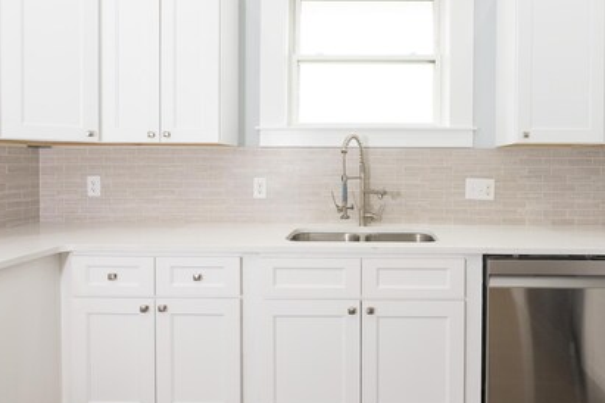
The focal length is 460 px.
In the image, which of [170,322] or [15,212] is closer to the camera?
[170,322]

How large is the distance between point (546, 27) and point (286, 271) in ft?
5.76

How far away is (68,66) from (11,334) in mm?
1224

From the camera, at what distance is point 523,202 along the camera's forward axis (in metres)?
2.55

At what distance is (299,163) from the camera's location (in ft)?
8.90

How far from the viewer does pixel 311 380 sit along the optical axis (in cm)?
210

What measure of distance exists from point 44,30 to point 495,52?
234cm

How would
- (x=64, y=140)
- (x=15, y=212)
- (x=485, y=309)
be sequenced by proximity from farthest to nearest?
1. (x=15, y=212)
2. (x=64, y=140)
3. (x=485, y=309)

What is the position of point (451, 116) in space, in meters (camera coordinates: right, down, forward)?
(0.87, -0.50, 2.55)

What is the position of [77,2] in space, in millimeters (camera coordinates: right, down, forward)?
(-1084, -980, 2319)

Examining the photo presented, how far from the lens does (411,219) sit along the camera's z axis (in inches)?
104

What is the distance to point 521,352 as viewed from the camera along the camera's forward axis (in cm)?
194

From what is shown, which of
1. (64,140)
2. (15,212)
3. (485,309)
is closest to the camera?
(485,309)

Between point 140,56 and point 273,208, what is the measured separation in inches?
42.2

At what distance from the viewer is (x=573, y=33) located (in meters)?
2.09

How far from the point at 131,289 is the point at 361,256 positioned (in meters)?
1.03

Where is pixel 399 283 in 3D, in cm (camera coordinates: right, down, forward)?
(44, 36, 202)

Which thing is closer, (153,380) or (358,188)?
(153,380)

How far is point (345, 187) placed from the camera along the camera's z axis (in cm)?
249

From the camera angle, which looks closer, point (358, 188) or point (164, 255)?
point (164, 255)

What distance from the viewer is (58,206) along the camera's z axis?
293 cm

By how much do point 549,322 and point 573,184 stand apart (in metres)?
1.00

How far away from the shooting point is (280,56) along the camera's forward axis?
265 centimetres
